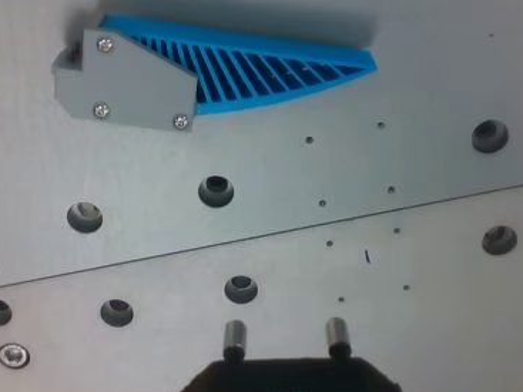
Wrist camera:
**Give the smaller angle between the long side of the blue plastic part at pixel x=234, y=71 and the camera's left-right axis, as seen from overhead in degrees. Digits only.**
8

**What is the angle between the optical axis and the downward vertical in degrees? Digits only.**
26

